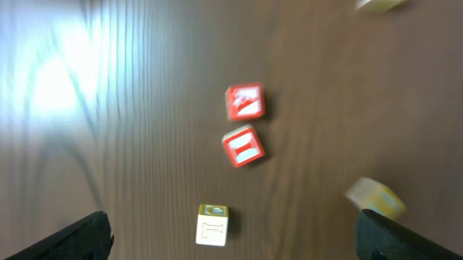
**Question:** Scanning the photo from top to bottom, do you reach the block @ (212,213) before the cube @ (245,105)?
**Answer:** No.

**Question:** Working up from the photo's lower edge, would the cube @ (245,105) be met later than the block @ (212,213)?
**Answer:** Yes.

